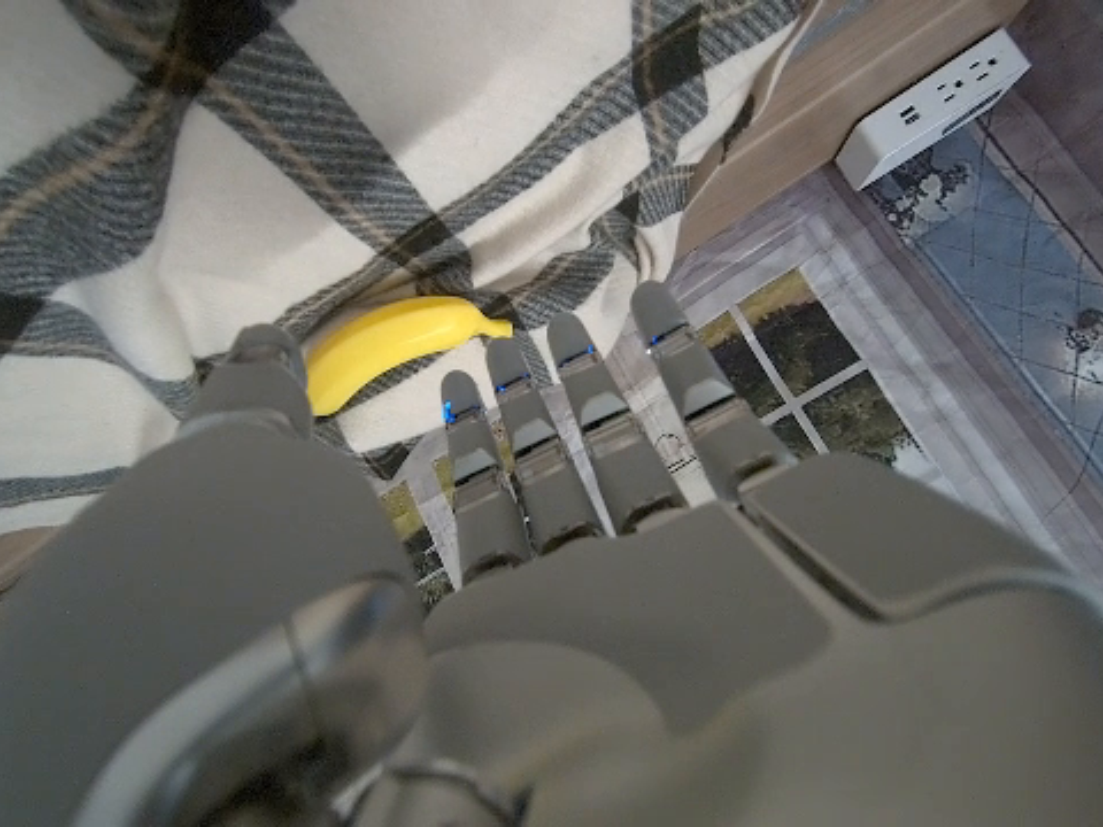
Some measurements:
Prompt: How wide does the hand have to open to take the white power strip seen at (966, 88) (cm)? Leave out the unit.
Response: 5.9

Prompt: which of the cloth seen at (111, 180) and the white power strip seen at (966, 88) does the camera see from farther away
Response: white power strip

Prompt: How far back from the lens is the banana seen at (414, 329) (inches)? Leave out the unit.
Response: 12.9

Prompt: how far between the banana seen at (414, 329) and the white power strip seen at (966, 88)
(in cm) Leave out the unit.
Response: 56.8

